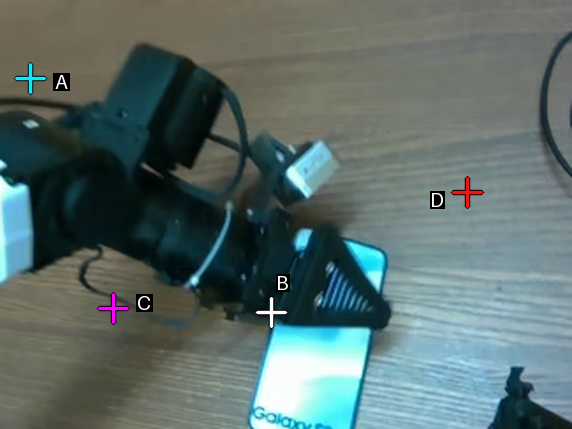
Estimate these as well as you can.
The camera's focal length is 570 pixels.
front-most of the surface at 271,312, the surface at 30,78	The surface at 271,312
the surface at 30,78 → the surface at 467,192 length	0.491 meters
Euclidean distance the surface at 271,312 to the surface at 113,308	0.212 meters
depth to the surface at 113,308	0.500 meters
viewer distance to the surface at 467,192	0.475 meters
